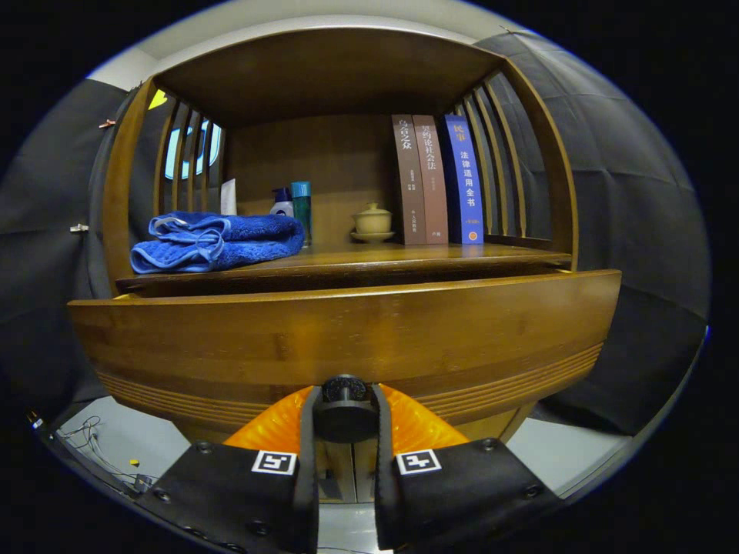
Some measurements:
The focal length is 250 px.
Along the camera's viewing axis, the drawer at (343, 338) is 5.6 inches out.
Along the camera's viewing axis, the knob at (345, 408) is 4.2 inches out.
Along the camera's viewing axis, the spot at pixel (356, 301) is 5.6 inches out.
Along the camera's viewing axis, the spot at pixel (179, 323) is 5.1 inches out.
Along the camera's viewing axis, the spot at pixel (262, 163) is 19.4 inches out.
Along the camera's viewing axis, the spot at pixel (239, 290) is 7.9 inches out.
